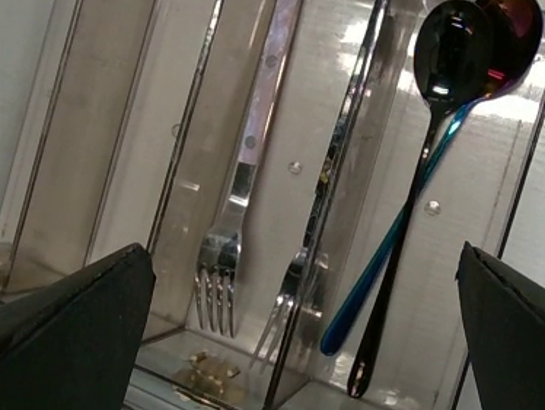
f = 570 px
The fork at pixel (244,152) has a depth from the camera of 31.9 cm.
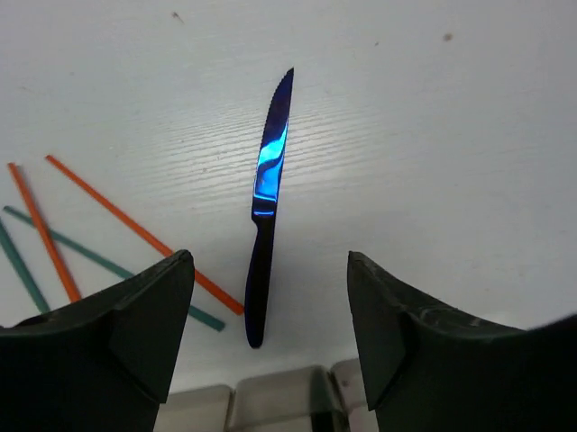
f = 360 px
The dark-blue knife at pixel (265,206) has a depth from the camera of 27.1 cm.
